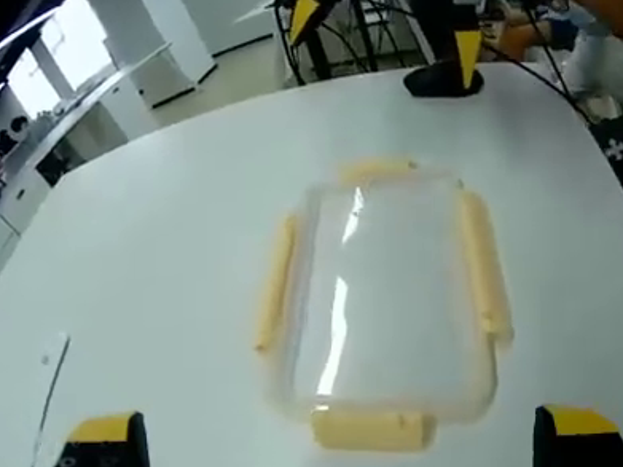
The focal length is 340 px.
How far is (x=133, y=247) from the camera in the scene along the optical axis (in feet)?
1.223

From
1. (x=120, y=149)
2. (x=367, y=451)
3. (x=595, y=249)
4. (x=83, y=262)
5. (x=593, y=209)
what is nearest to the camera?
(x=367, y=451)

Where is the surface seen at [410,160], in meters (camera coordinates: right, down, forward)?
(0.091, -0.070, 0.300)

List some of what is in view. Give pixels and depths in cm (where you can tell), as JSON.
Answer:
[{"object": "white bench", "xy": [141, 246], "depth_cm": 36.7}, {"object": "clear lid", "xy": [383, 297]}]

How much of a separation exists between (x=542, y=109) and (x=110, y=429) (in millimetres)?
439

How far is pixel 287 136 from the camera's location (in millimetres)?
406

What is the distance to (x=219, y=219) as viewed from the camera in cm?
34.1

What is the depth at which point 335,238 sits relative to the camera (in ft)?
0.867

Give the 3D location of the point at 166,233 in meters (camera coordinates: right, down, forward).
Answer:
(-0.167, -0.002, 0.363)

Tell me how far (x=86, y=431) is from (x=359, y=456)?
0.468 ft

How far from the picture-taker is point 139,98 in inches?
97.05

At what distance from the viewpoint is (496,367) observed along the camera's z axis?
0.529 ft

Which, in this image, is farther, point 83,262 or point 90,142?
point 90,142

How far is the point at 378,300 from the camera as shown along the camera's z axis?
21.6 cm

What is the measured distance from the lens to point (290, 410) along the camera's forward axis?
0.611 ft

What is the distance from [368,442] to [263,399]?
0.247ft

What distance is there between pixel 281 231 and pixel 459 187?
0.498ft

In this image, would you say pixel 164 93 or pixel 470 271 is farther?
pixel 164 93
